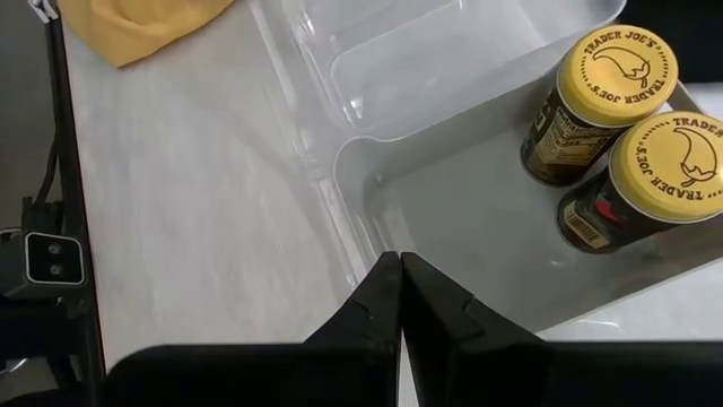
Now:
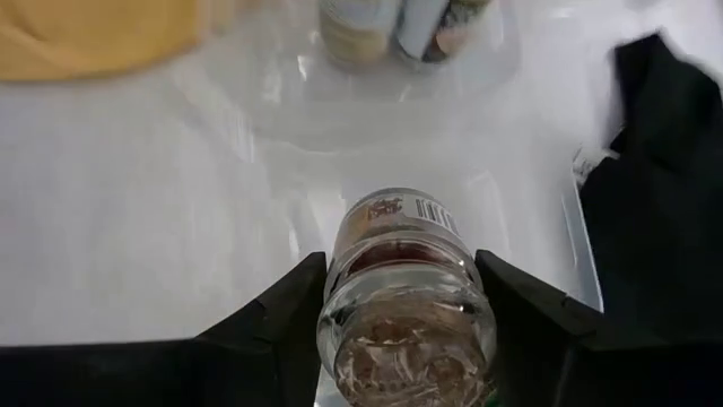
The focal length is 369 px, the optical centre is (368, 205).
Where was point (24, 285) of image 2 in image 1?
[165, 189]
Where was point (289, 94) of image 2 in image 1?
[314, 0]
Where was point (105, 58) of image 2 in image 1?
[182, 24]
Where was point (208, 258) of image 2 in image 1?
[286, 129]
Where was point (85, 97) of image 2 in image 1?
[175, 59]
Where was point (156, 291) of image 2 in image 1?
[254, 164]
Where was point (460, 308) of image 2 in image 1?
moved
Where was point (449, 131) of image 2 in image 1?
out of view
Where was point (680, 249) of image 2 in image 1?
out of view
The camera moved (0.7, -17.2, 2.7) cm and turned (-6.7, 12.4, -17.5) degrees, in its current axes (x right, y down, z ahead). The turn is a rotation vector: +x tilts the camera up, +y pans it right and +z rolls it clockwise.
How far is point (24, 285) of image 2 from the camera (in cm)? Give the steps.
Match in image 1: (165, 189)
Lens distortion: small
Without the rotation = (165, 189) rotated by (6.7, -12.4, 17.5) degrees = (64, 54)
Disparity in y = 54 - 285 = -231 px
Pixels from centre = 54 - 205 = -151 px
Depth = (focal length * move down - pixels from centre * move ahead) / disparity = (369 * (-17.2) - (-151) * 2.7) / (-231) = (-6346.8 - (-407.7)) / (-231) = -5939.1 / (-231) = 25.7 cm
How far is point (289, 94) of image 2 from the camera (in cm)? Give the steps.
Match in image 1: (314, 0)
Lens distortion: small
Without the rotation = (314, 0) rotated by (6.7, -12.4, 17.5) degrees = (303, -91)
Disparity in y = -91 - 94 = -185 px
Pixels from centre = -91 - 205 = -296 px
Depth = (focal length * move down - pixels from centre * move ahead) / disparity = (369 * (-17.2) - (-296) * 2.7) / (-185) = (-6346.8 - (-799.2)) / (-185) = -5547.6 / (-185) = 30.0 cm
